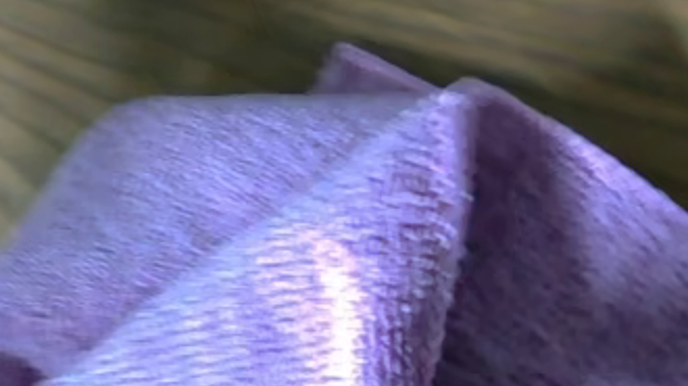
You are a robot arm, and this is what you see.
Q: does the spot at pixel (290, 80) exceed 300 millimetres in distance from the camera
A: nope
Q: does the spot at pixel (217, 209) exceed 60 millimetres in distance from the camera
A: yep
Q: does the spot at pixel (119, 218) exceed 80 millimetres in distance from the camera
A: yep
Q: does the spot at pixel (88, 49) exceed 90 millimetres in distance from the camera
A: yep
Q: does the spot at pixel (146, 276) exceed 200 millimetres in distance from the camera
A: nope
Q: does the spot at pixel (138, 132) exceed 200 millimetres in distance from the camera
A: nope
